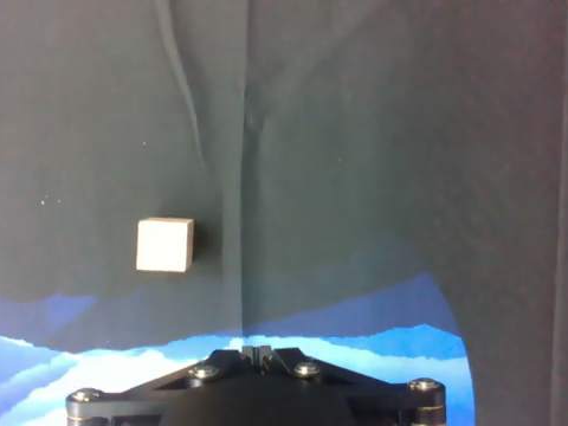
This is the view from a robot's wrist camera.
(1) Please report the distance between the lens and the point at (218, 79). Use centimetres. Digits only.
Solution: 34.4
(2) What is the distance between the camera and the point at (315, 354)? Use centimetres. Digits only.
Solution: 35.7
(3) please estimate depth for the point at (264, 285)
Use centimetres. Digits only.
Solution: 35.4
(4) Can you tell how far the point at (202, 50) is from the camera? Use centimetres. Digits only.
Solution: 34.3
(5) Checking: how far is the point at (483, 389) from my camera right now? Use centimetres. Digits only.
Solution: 35.9
(6) Estimate how far from the lens the point at (282, 72) is. Use centimetres. Digits only.
Solution: 34.4
(7) Tell me if the point at (66, 348) is nearer to the camera than 23 centimetres.
Solution: No.
